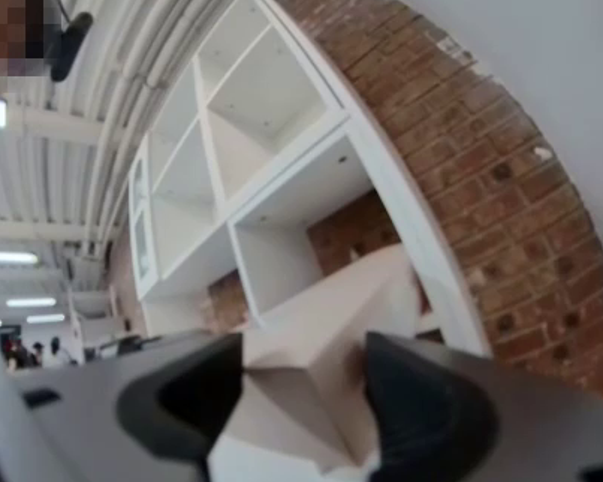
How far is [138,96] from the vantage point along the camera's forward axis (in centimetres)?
128.6

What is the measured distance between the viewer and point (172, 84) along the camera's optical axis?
1.14m

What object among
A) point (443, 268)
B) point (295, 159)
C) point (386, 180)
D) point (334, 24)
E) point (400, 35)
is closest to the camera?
point (443, 268)

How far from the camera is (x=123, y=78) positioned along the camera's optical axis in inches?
36.12

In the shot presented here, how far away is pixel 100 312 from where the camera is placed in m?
3.08

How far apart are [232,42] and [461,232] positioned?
84.1cm

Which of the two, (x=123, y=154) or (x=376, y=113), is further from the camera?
(x=123, y=154)

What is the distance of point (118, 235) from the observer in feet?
8.44

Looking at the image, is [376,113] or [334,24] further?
[334,24]

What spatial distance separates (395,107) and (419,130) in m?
0.10

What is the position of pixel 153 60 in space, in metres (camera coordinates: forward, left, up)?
(1.087, 0.999, 1.198)

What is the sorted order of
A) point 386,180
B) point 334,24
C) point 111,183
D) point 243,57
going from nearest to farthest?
point 386,180 < point 243,57 < point 334,24 < point 111,183

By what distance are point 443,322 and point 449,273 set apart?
4.8 cm

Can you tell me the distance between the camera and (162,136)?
0.81m

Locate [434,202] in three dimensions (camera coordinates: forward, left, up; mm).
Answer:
(454, -296, 82)

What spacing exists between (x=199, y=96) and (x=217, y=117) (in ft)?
0.32

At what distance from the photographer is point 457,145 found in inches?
16.40

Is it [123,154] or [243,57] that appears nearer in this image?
[243,57]

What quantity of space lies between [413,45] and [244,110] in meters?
0.49

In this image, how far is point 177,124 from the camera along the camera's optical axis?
2.581ft

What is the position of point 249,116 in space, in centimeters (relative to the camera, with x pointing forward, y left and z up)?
(54.6, 14.1, 33.5)

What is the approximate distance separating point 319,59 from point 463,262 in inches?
18.43

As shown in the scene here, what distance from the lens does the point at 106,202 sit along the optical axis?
181.5cm
